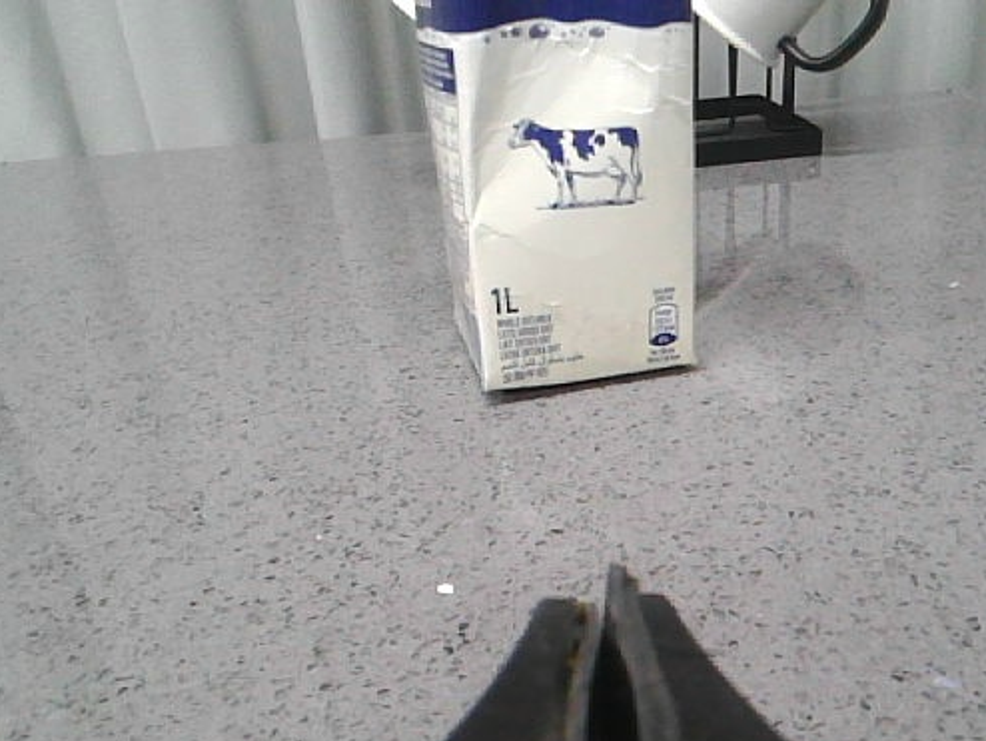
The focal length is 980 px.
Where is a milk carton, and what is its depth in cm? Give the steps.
Position in the image: (557, 98)
Opposite edges: (441, 194), (691, 192)
Size in pixels = √((691 - 441)² + (194 - 192)²) = 250 px
Actual size ≈ 7.8 cm
Depth = focal length × actual size / size in pixels = 980 × 7.8 / 250 = 30.6 cm
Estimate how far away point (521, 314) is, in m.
0.308
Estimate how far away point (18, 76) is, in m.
0.695
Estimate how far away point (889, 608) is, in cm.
21.9
